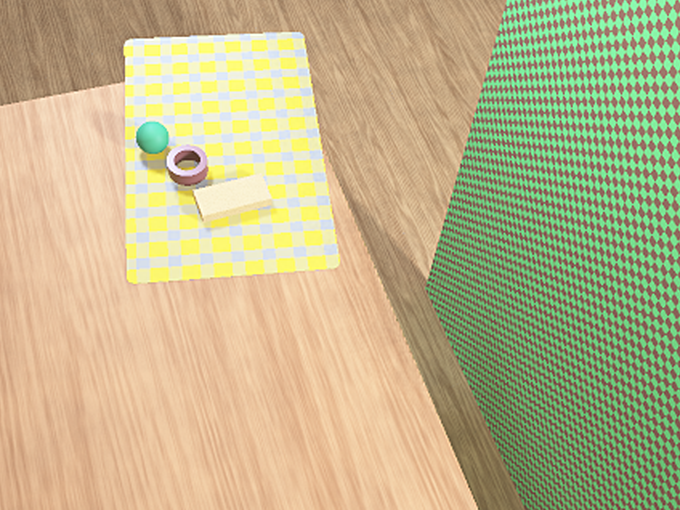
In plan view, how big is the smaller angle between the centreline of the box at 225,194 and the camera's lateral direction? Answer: 21°
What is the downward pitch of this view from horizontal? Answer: 56°
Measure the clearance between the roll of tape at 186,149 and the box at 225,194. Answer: 0.7 in
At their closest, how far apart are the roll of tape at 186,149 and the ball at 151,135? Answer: 0.4 in
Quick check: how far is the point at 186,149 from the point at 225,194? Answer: 3.2 in
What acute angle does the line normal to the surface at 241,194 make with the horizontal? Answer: 90°
